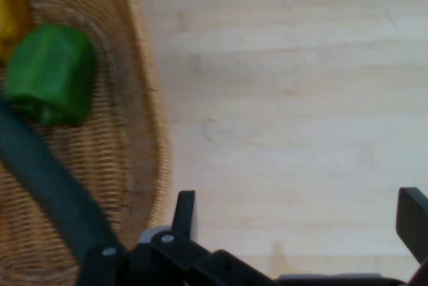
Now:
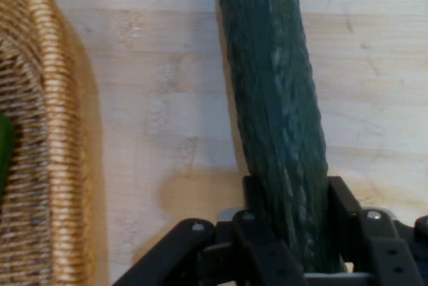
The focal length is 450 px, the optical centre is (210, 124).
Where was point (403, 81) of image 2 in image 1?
[309, 12]
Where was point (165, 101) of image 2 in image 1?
[185, 36]
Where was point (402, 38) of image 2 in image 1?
out of view
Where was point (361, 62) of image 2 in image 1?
[288, 5]
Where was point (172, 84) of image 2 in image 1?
[188, 26]
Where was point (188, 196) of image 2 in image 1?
[204, 82]
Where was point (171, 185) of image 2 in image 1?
[193, 77]
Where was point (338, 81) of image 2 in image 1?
[277, 16]
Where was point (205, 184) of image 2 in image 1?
[212, 74]
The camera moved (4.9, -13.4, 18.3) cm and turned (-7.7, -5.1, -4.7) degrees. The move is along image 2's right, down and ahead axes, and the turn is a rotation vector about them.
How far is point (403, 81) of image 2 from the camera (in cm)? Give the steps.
Match in image 1: (309, 12)
Lens distortion: small
With the camera's turn undone = (309, 12) rotated by (7.7, 5.1, 4.7) degrees = (369, -48)
Disparity in y = -48 - 81 = -129 px
Pixels from centre = -48 - 124 = -172 px
Depth = (focal length · move down - pixels from centre · move ahead) / disparity = (450 · (-13.4) - (-172) · 18.3) / (-129) = (-6030 - (-3147.6)) / (-129) = -2882.4 / (-129) = 22.3 cm
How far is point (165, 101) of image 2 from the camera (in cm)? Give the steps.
Match in image 1: (185, 36)
Lens distortion: small
With the camera's turn undone = (185, 36) rotated by (7.7, 5.1, 4.7) degrees = (235, -29)
Disparity in y = -29 - 101 = -130 px
Pixels from centre = -29 - 124 = -153 px
Depth = (focal length · move down - pixels from centre · move ahead) / disparity = (450 · (-13.4) - (-153) · 18.3) / (-130) = (-6030 - (-2799.9)) / (-130) = -3230.1 / (-130) = 24.8 cm
